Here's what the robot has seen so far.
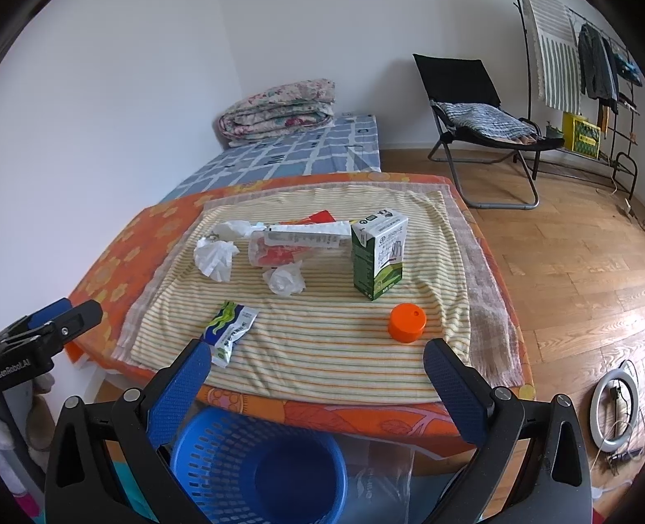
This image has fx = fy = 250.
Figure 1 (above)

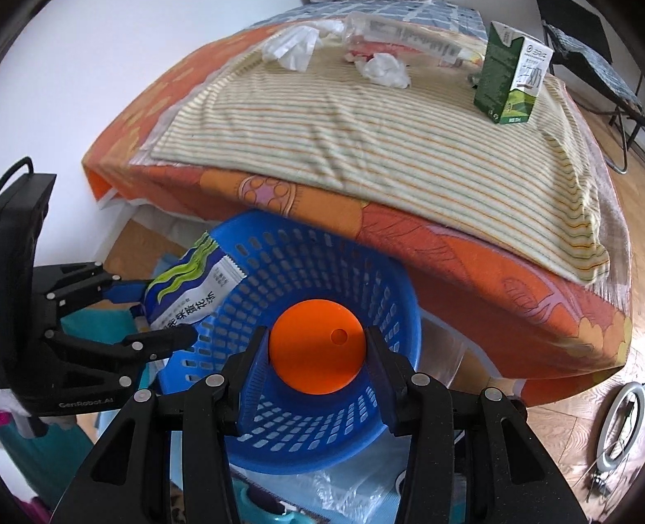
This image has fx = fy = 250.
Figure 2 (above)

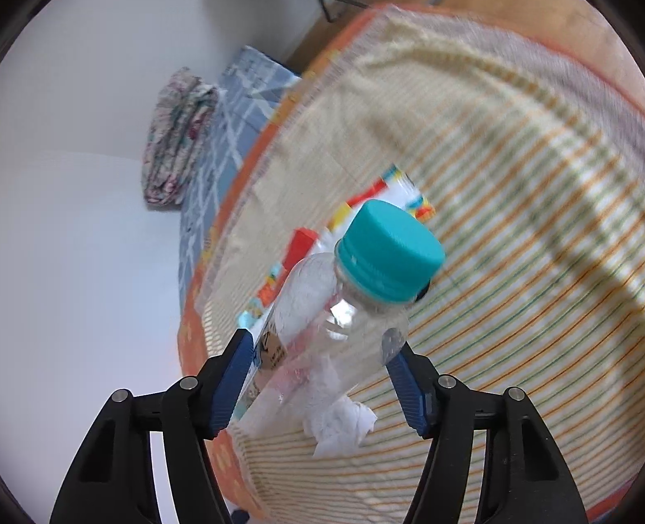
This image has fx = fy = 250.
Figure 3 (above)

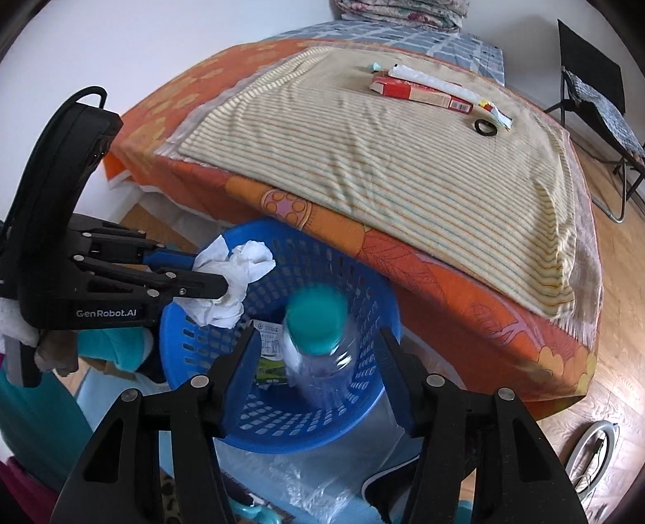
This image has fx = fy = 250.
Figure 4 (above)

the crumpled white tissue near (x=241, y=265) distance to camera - 19 cm
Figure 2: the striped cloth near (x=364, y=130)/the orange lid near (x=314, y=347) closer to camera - the orange lid
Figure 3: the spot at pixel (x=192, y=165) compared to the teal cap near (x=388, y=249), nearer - the teal cap near (x=388, y=249)
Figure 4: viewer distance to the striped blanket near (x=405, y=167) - 23 cm
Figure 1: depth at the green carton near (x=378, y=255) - 29 cm
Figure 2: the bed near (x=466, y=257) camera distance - 14 cm
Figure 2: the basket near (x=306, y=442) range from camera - 20 cm
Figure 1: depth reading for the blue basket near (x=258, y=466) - 40 cm
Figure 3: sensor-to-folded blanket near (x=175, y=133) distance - 96 cm
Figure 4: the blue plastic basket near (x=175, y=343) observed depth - 24 cm
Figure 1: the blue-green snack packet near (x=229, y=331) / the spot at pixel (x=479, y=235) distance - 47 cm
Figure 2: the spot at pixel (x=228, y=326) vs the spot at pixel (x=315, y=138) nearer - the spot at pixel (x=315, y=138)
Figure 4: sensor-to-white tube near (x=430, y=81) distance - 27 cm
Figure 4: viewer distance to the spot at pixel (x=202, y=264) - 18 cm
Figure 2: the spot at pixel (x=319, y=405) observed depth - 35 cm
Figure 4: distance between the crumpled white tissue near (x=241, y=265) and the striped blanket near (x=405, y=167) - 18 cm
